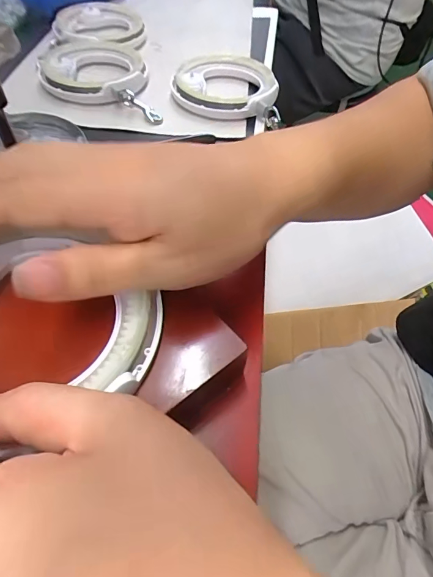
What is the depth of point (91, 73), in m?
0.47
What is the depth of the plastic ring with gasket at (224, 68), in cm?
48.3
